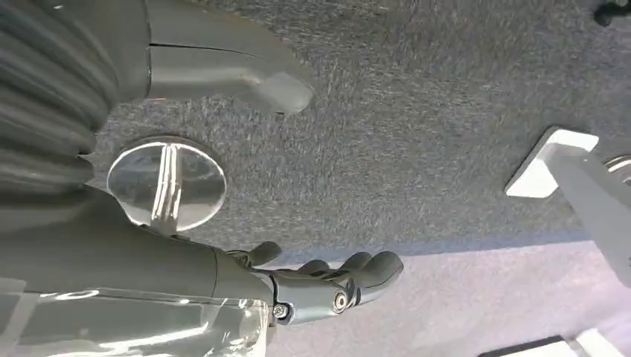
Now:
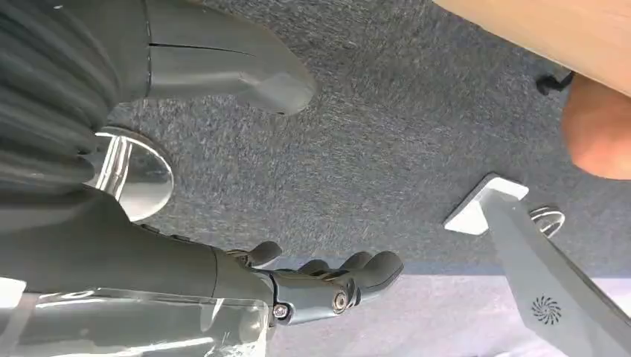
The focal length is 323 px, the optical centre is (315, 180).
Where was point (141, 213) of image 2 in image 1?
[199, 218]
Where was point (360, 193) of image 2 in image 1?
[411, 169]
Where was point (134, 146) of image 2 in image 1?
[184, 151]
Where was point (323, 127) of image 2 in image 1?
[364, 104]
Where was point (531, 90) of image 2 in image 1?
[588, 24]
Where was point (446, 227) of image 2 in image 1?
[508, 193]
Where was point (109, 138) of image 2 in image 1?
[161, 147]
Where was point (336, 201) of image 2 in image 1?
[388, 180]
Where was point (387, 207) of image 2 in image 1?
[441, 180]
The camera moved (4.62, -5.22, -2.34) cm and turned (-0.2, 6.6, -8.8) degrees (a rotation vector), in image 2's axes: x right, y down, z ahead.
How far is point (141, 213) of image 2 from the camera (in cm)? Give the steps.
Match in image 1: (199, 218)
Lens distortion: small
Corrected for the turn = (199, 218) rotated by (0.2, -6.6, 8.8) degrees = (150, 197)
Parallax in y = 197 - 213 = -16 px
Pixels from centre = 197 - 180 = 17 px
Depth = (focal length * move down - pixels from centre * move ahead) / parallax = (323 * (-5.22) - 17 * (-2.34)) / (-16) = (-1686.06 - (-39.78)) / (-16) = -1646.28 / (-16) = 102.9 cm
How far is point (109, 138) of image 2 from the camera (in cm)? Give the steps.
Match in image 1: (161, 147)
Lens distortion: small
Corrected for the turn = (161, 147) rotated by (0.2, -6.6, 8.8) degrees = (120, 116)
Parallax in y = 116 - 138 = -22 px
Pixels from centre = 116 - 180 = -64 px
Depth = (focal length * move down - pixels from centre * move ahead) / parallax = (323 * (-5.22) - (-64) * (-2.34)) / (-22) = (-1686.06 - 149.76) / (-22) = -1835.82 / (-22) = 83.4 cm
